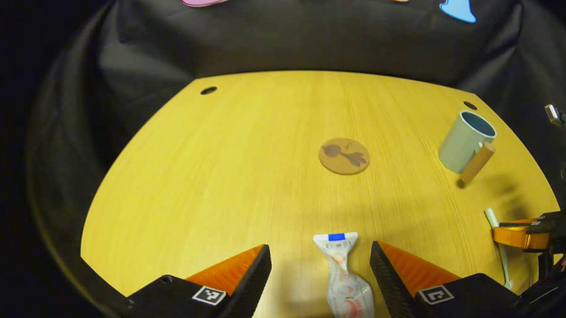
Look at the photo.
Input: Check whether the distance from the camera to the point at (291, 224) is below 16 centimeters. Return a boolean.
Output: false
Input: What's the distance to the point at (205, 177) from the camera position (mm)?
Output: The depth is 289 millimeters.
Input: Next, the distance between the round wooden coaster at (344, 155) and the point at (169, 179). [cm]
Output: Estimated: 28.6 centimeters.
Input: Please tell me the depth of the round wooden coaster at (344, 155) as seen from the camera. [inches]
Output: Depth: 11.2 inches.
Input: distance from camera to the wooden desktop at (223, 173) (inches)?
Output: It's about 11.5 inches away.
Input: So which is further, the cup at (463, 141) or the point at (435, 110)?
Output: That's the point at (435, 110).
